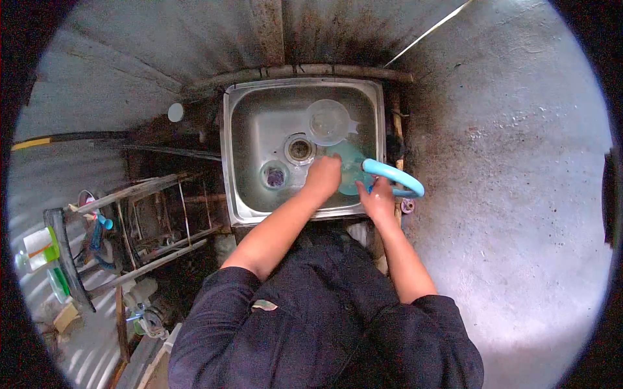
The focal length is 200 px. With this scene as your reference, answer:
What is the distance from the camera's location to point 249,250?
0.331 m

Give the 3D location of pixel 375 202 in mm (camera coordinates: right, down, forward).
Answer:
(146, 10, 453)

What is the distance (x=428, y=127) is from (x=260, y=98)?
1.624 feet

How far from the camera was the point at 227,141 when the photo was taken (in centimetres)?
52.2

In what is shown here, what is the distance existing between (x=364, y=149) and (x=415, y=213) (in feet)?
0.864

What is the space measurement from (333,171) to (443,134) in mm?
304

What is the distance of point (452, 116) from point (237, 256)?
55.3 centimetres

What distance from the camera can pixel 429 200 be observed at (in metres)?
0.502

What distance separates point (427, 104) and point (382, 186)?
0.949ft

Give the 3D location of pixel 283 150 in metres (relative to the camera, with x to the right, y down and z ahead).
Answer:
(-0.100, -0.163, 0.659)

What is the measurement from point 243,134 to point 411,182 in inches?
19.57

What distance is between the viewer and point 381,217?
1.433 ft

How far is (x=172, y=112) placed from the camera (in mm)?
692

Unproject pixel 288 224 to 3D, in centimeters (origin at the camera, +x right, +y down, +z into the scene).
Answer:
(-4.7, 5.1, 39.1)

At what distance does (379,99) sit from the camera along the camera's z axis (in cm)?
53.6

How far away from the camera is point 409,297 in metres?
0.340

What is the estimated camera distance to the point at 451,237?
406mm

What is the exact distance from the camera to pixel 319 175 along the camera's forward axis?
17.15 inches
